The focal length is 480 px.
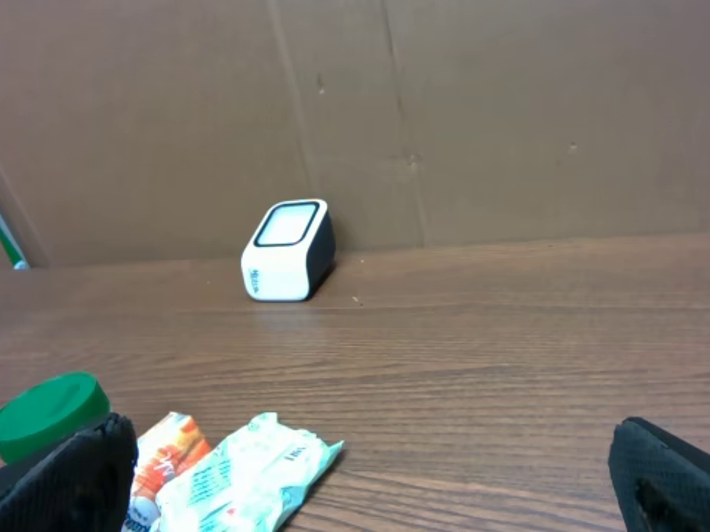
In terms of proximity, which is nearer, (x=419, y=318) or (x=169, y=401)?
(x=169, y=401)

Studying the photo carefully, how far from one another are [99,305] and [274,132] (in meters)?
0.353

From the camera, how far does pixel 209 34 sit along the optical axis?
0.638 metres

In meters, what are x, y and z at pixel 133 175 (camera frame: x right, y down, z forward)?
(-0.359, -0.149, 0.801)

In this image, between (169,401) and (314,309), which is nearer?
(169,401)

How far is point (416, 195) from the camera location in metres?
0.635

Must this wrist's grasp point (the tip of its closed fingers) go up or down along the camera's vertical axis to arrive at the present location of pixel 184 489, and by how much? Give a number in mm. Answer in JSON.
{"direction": "down", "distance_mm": 101}

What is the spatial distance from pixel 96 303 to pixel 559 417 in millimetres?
648

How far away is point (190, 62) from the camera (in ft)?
2.190

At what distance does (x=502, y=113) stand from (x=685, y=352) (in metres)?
0.325

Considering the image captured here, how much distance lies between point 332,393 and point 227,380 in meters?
0.114

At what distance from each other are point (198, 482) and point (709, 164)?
577mm

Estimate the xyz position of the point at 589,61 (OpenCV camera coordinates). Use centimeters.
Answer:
(25.3, -22.1, 49.8)

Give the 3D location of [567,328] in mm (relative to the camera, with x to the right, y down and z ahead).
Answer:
(191, 57, 420)

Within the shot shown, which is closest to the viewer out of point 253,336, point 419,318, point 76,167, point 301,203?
point 419,318

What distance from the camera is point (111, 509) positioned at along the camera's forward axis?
0.296ft

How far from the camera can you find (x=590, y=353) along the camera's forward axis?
385mm

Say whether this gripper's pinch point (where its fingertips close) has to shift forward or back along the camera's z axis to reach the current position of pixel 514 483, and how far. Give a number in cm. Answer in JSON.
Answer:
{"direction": "forward", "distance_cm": 19.7}

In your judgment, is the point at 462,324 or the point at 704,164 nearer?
the point at 462,324

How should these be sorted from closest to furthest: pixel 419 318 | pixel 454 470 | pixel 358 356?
1. pixel 454 470
2. pixel 358 356
3. pixel 419 318

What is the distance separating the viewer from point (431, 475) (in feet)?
1.027

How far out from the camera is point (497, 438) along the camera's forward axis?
32.7cm

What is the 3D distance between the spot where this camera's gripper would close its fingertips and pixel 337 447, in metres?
0.258

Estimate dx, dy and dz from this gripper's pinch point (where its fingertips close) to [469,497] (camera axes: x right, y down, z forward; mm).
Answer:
(65, 108, 197)

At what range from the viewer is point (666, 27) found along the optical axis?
0.460m

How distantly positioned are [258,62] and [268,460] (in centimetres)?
50.5

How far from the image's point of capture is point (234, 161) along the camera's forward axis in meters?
0.713
